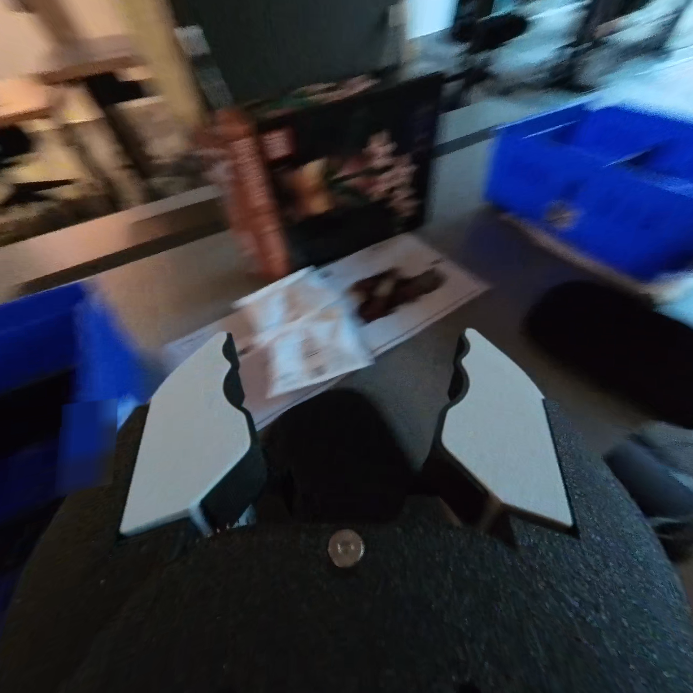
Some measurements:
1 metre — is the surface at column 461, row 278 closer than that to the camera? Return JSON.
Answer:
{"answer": true}
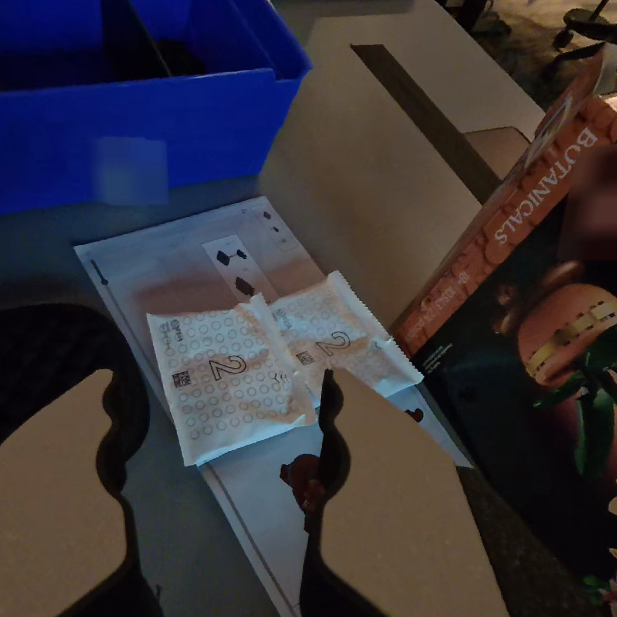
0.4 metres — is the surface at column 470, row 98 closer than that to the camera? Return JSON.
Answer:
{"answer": false}
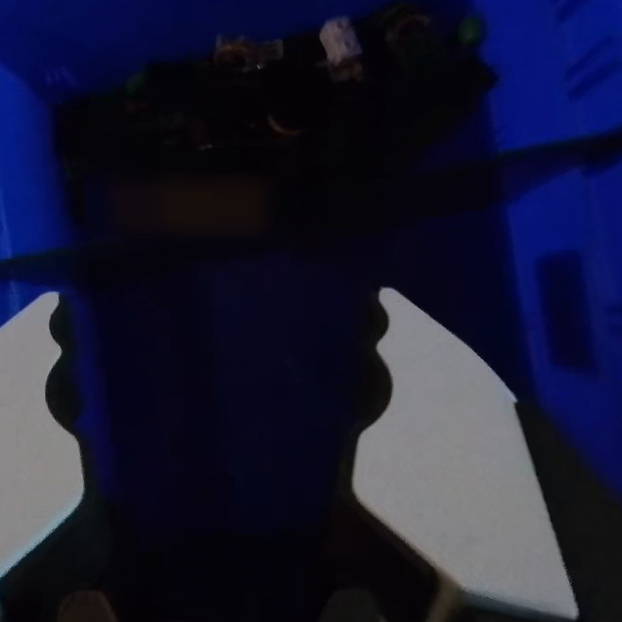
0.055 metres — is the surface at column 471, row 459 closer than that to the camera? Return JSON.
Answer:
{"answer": false}
